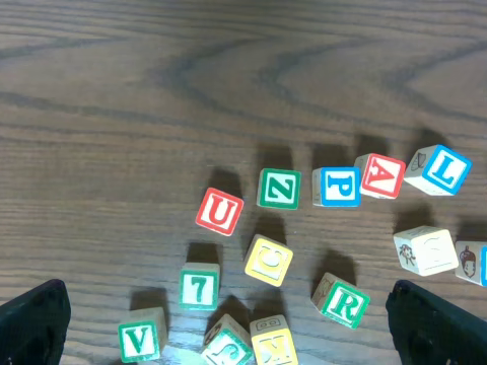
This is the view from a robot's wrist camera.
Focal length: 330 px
What's the distance from the claw tips to the yellow-faced wooden cube near (x=269, y=257)? Answer: 16.4 centimetres
